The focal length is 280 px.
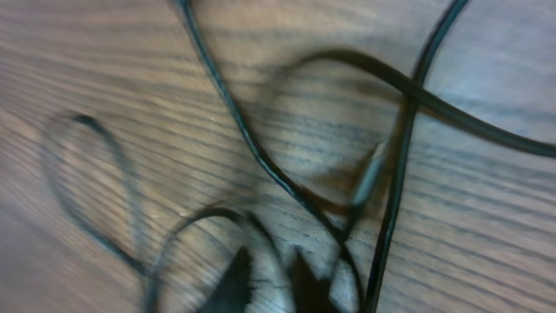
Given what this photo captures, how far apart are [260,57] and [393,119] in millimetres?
69

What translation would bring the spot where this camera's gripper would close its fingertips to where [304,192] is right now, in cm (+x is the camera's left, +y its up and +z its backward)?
(-1.4, 1.6, -4.4)

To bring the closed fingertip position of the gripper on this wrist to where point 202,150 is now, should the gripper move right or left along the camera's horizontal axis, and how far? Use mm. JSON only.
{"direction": "left", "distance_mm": 39}

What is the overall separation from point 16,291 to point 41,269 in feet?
0.126

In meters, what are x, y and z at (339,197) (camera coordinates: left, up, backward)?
(-0.030, -0.020, -0.133)

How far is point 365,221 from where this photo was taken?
13.1cm

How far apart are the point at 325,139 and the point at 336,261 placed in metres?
0.060

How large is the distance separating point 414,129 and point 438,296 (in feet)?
0.245

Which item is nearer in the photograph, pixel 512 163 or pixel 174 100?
pixel 512 163

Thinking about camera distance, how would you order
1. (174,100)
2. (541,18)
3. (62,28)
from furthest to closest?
(62,28) → (174,100) → (541,18)

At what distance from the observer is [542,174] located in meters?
0.108

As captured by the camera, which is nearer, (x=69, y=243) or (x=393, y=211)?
(x=393, y=211)

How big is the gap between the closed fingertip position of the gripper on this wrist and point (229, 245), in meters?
0.067

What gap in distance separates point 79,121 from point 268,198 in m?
0.136

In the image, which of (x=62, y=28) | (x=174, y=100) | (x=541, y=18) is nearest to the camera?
(x=541, y=18)

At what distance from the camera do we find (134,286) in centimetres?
18.2

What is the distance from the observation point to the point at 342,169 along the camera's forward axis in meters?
0.131

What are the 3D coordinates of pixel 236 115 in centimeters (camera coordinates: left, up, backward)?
(2.0, 2.0, -14.5)

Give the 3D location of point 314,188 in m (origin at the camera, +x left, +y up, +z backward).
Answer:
(-0.019, -0.016, -0.137)

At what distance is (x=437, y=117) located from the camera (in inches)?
4.59

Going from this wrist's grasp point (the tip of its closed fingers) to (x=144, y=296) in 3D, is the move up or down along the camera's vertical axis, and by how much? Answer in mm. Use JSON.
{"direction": "down", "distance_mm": 56}

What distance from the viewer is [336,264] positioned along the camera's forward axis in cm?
13.7

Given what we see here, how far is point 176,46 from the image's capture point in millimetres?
152

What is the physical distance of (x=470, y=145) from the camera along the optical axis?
11.4cm

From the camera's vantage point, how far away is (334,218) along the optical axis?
0.444ft

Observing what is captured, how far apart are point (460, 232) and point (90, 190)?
0.694 ft

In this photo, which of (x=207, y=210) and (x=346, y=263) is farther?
(x=207, y=210)
